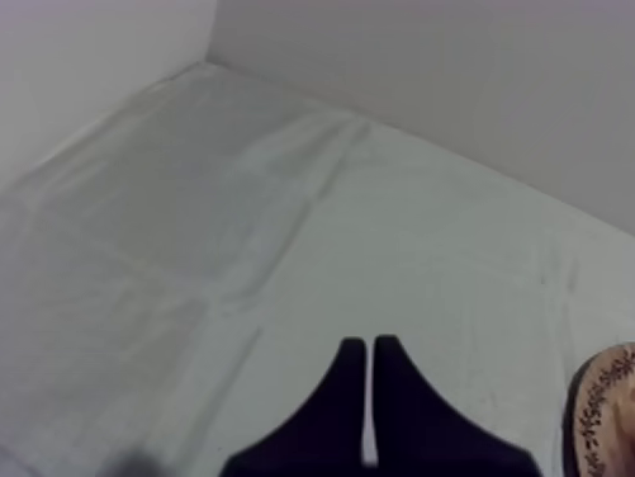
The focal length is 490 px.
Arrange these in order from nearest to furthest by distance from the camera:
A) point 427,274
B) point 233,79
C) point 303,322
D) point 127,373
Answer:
point 127,373 → point 303,322 → point 427,274 → point 233,79

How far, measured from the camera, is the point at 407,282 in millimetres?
427

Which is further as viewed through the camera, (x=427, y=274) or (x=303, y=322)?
(x=427, y=274)

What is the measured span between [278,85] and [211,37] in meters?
0.136

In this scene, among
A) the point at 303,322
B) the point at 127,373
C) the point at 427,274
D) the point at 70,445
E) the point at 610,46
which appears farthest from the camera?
the point at 610,46

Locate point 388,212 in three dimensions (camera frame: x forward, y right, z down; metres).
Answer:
(0.503, 0.073, -0.027)

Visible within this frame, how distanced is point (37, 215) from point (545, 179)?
0.624 m

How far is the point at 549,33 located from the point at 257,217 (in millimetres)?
435

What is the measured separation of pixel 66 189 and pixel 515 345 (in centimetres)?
43.6

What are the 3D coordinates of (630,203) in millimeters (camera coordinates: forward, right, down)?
(604, 451, -52)

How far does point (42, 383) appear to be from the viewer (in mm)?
275

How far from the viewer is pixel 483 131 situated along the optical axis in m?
0.627

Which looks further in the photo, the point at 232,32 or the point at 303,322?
the point at 232,32

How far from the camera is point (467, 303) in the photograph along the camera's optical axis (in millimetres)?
424

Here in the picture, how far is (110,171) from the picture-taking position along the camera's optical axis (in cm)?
45.6

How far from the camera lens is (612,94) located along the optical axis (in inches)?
21.45

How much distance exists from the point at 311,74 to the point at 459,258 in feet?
1.139

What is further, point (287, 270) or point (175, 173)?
point (175, 173)

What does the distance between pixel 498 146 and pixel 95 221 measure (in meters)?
0.511

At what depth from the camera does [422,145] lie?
64.2cm

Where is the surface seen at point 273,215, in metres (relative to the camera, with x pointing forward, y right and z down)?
(0.457, -0.041, -0.022)

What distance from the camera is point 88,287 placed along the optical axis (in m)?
0.345

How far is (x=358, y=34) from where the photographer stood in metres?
0.619
